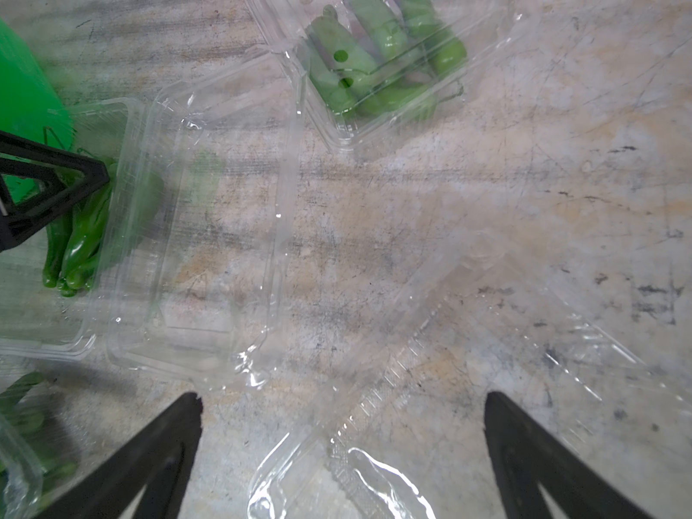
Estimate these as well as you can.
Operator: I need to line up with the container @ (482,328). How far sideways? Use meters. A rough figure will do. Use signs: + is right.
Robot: 0.09
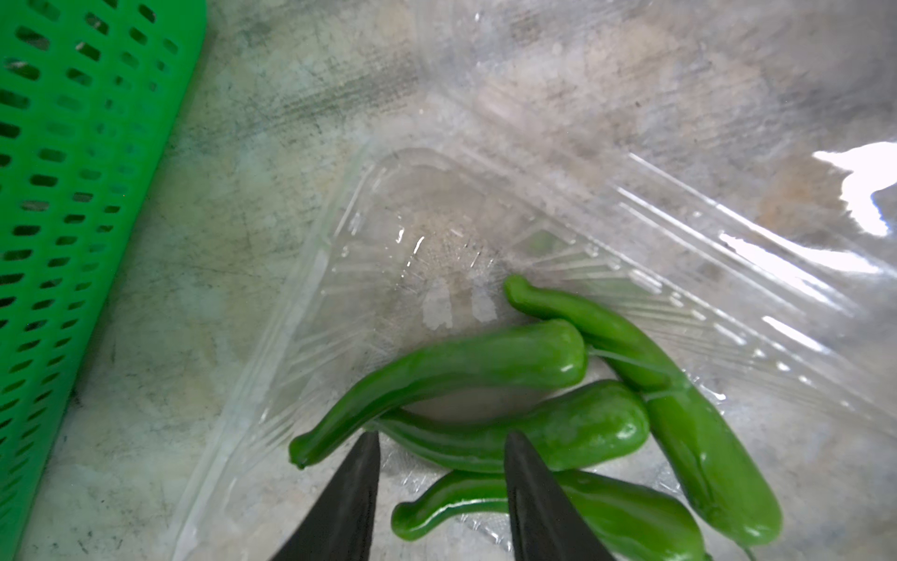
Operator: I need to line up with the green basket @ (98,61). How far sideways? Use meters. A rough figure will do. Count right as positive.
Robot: -0.10
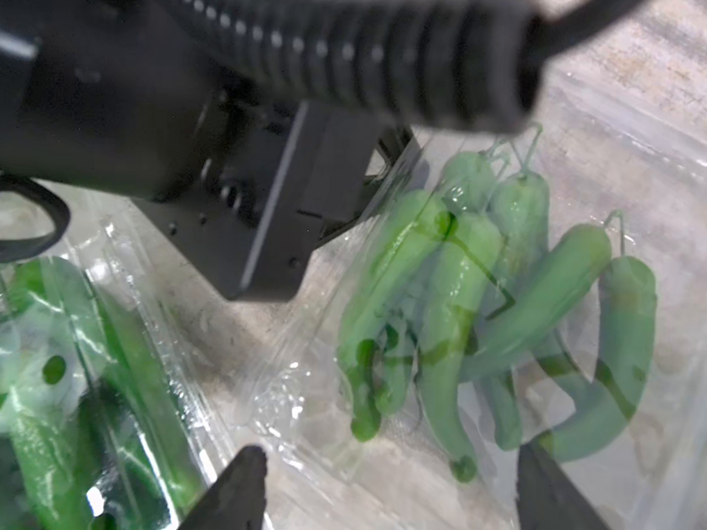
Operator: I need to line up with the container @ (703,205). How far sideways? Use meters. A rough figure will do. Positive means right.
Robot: 0.17
